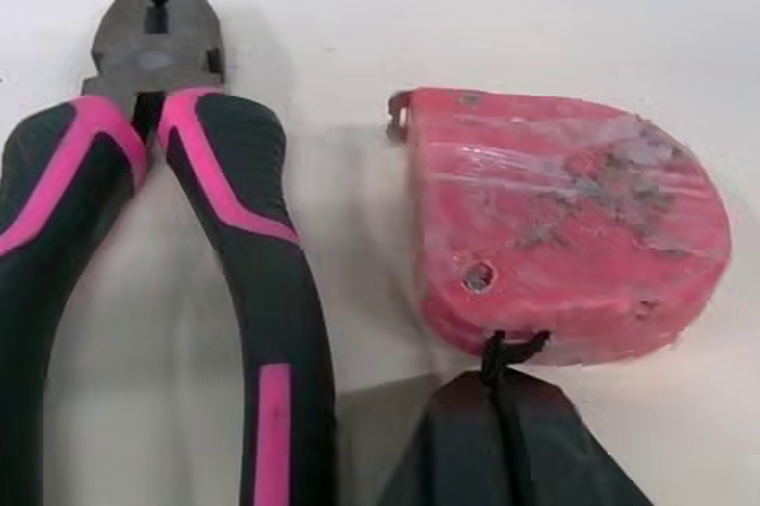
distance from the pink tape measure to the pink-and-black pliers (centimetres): 4.7
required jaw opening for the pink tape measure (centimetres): 5.5
